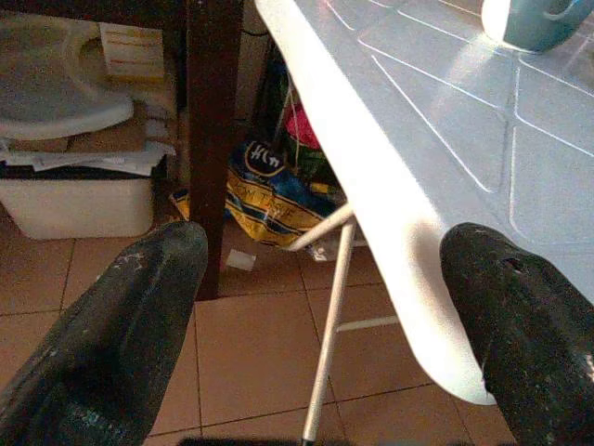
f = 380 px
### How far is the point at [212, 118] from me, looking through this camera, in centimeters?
53.6

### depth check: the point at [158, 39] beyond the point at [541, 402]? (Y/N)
Y

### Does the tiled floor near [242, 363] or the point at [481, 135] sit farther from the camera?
tiled floor near [242, 363]

